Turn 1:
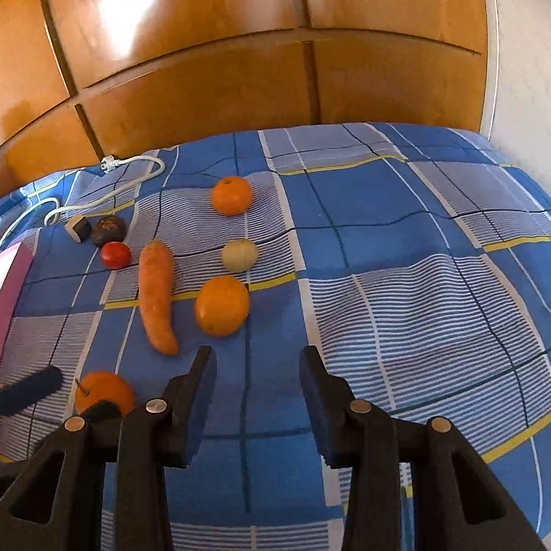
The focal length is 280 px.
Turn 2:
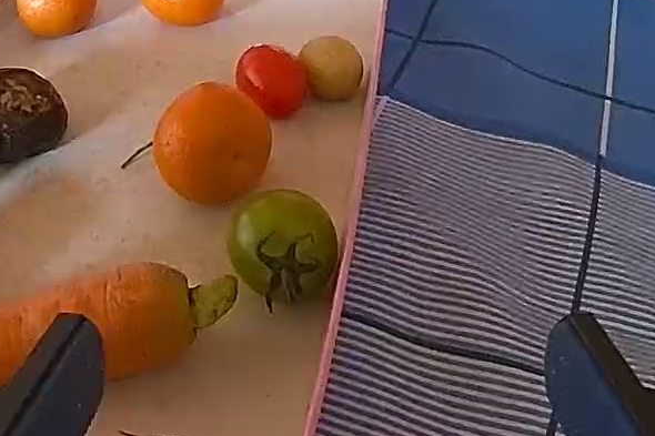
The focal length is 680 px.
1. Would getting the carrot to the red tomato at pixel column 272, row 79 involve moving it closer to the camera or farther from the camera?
Farther.
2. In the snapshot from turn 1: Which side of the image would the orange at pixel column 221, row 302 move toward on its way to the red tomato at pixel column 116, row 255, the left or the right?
Left.
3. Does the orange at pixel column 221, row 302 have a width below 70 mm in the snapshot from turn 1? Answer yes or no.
Yes.
